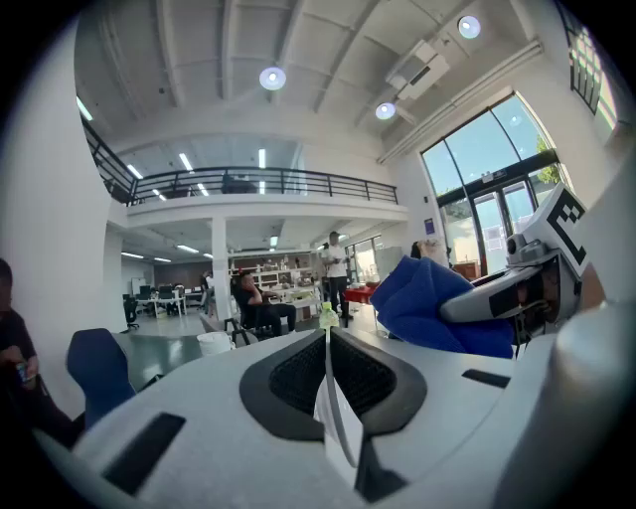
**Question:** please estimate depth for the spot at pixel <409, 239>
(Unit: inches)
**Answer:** 181.6 inches or so.

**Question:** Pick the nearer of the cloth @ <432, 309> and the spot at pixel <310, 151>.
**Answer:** The cloth @ <432, 309> is the nearer one.

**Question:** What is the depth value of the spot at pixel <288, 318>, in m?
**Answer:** I'd say 2.290 metres.

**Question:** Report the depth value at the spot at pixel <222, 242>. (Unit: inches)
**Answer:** Roughly 104.1 inches from the viewpoint.

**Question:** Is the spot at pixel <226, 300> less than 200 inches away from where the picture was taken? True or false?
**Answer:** True

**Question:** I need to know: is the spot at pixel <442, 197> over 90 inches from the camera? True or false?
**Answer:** True

